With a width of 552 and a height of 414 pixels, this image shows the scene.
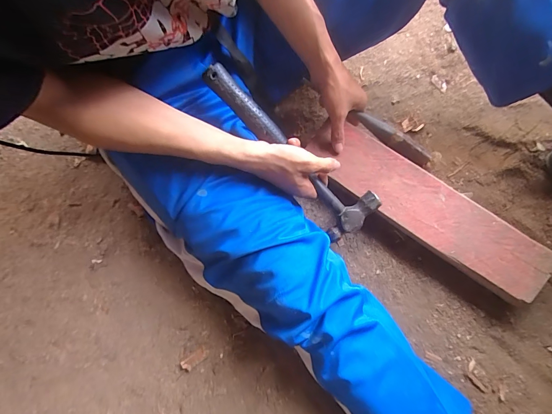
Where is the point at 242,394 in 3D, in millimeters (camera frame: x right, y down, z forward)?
(-49, 285, 504)

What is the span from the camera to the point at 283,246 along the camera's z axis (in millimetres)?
427

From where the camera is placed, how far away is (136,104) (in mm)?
402

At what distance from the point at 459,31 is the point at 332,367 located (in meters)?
0.522

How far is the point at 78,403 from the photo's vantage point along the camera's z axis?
522mm

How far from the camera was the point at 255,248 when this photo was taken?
0.426 metres

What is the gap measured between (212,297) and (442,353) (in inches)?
14.67

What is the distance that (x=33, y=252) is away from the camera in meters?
0.579

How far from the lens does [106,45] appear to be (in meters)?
0.318

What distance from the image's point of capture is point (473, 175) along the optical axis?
1.849 ft

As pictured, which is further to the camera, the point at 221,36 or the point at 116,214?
the point at 116,214

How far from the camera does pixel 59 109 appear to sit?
0.381 metres

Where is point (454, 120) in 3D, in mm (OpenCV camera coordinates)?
(342, -166, 601)

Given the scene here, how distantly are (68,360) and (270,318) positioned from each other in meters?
0.339

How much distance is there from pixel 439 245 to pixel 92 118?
495mm

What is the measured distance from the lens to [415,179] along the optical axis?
0.508 metres

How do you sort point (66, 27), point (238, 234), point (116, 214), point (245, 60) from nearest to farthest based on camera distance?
1. point (66, 27)
2. point (238, 234)
3. point (245, 60)
4. point (116, 214)

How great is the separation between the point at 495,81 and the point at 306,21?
32.1cm

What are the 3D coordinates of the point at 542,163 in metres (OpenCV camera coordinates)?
(0.475, -0.078, 0.548)

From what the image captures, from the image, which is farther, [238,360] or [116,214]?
[116,214]

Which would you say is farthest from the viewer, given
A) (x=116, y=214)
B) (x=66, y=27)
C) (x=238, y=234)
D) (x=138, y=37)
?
(x=116, y=214)

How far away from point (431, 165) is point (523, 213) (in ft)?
0.604

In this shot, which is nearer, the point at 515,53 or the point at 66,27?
the point at 66,27
